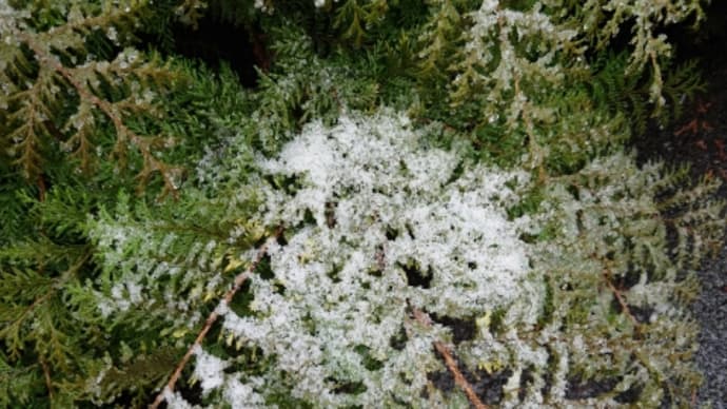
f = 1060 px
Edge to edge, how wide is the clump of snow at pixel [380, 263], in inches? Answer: 12.1 in
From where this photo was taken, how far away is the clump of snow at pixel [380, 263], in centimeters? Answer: 104.4 cm
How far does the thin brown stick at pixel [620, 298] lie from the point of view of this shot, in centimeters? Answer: 106.6 cm
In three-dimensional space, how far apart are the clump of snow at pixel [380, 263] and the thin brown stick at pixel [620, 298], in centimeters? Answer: 24.4 cm
